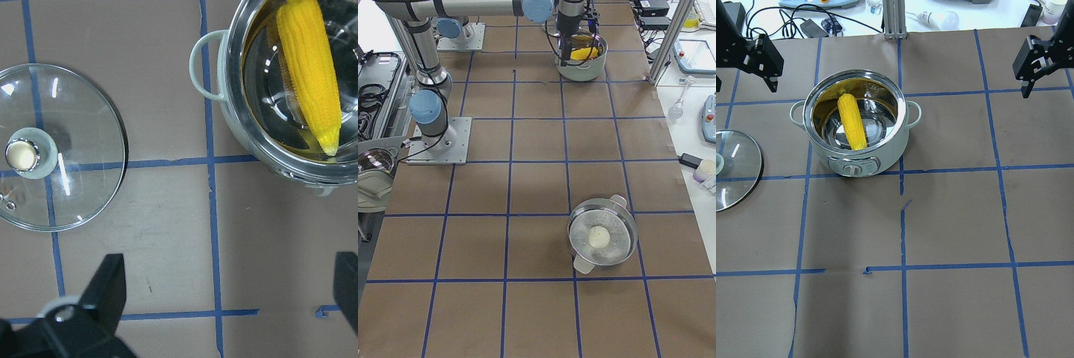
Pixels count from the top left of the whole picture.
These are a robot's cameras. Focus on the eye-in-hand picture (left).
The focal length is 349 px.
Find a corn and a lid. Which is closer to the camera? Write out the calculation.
Corn: at (309, 71), depth ~ 39.2 cm
Lid: at (79, 112), depth ~ 49.0 cm
Depths: 39.2 < 49.0
Answer: corn
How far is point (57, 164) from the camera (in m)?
0.502
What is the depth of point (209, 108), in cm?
48.6
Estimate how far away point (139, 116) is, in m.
0.490
